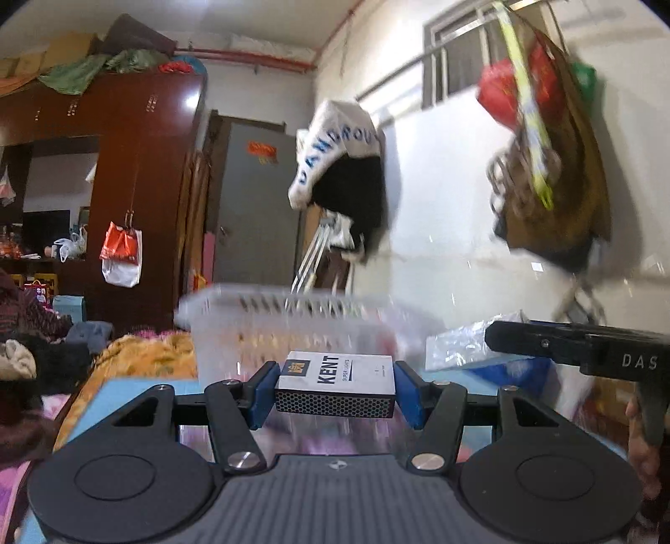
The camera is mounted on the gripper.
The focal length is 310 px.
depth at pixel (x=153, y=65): 169cm
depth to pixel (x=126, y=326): 201cm
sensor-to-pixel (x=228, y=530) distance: 4cm
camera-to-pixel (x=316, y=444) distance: 24cm
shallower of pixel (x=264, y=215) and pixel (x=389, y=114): Pixel (x=389, y=114)
